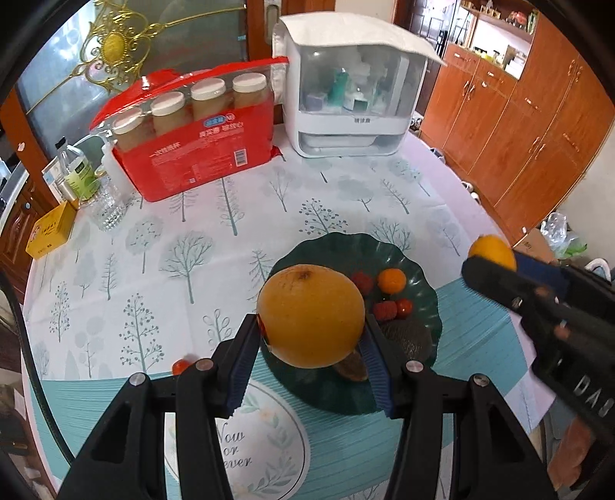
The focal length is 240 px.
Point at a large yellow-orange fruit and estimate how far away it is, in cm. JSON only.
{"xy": [310, 309], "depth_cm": 9.5}
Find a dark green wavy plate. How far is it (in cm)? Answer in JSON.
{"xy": [346, 254], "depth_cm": 33.0}
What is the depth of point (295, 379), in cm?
24.3
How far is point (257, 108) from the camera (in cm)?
31.9
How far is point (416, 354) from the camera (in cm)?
22.6
